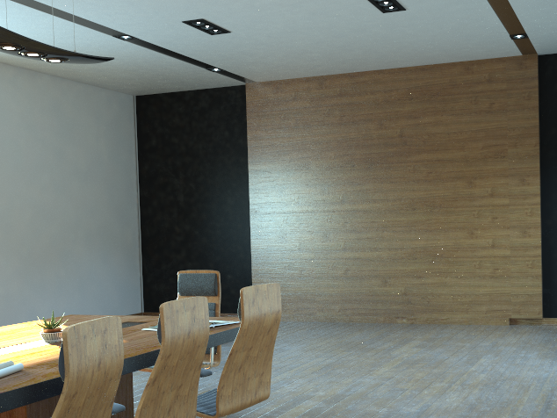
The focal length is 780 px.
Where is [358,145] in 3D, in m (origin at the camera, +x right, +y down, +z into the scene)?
(1.18, -0.94, 11.54)

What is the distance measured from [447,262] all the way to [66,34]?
5.80m

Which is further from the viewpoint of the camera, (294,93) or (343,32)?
(294,93)

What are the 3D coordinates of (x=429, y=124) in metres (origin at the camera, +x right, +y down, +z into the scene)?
(2.16, -1.21, 11.09)

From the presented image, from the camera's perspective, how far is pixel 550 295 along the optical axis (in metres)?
10.4

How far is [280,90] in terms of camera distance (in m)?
12.1

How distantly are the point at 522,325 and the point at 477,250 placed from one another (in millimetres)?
1208

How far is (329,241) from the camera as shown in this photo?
38.4ft

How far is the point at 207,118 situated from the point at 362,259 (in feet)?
11.4

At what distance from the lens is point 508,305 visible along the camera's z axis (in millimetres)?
10580

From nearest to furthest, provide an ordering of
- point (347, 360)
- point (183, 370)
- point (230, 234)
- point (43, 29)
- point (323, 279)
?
point (183, 370)
point (347, 360)
point (43, 29)
point (323, 279)
point (230, 234)

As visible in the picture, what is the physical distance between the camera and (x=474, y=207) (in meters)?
10.8

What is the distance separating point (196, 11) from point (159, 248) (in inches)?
221

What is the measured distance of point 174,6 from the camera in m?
8.11

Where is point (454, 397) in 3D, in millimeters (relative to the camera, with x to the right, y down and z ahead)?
(1458, 1561, 6288)

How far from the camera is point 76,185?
468 inches

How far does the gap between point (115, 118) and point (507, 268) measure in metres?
6.58

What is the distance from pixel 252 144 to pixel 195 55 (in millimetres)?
2252

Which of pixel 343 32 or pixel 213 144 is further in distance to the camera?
pixel 213 144

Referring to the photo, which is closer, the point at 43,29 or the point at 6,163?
the point at 43,29

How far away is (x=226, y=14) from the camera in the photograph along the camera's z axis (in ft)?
27.6

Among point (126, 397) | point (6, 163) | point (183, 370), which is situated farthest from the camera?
point (6, 163)

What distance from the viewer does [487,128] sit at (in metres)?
10.7
